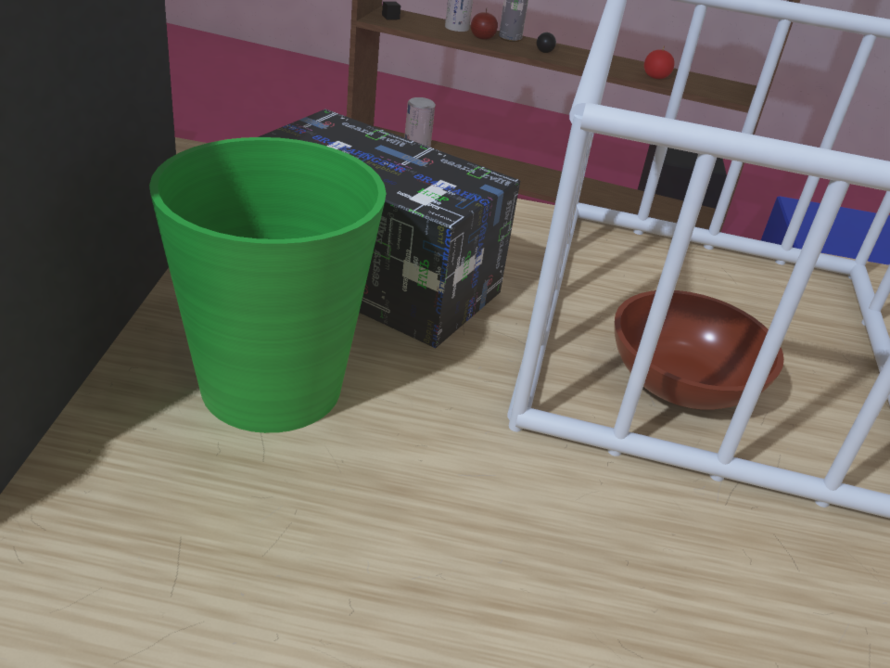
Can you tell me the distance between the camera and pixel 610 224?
56.5 centimetres

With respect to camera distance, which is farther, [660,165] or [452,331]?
[660,165]

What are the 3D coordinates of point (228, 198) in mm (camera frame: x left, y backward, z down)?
(94, -373, -59)

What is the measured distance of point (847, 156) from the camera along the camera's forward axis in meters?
0.29

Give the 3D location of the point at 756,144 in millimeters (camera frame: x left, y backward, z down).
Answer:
(-107, -293, -65)

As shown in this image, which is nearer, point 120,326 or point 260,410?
point 260,410

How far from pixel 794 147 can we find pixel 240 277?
199 millimetres

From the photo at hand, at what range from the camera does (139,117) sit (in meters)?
0.40

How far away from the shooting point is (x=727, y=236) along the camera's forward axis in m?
0.55

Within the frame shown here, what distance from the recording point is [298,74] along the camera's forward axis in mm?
3310

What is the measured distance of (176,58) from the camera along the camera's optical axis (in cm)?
329.8

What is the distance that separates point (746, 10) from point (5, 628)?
454 millimetres

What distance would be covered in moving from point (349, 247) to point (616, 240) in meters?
0.27

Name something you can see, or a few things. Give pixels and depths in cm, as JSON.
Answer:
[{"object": "bowl", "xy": [695, 349], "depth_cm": 44.9}]

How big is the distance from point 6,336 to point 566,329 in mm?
269

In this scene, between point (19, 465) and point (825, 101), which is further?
point (825, 101)

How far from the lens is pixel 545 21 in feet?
10.29

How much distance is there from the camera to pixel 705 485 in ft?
1.23
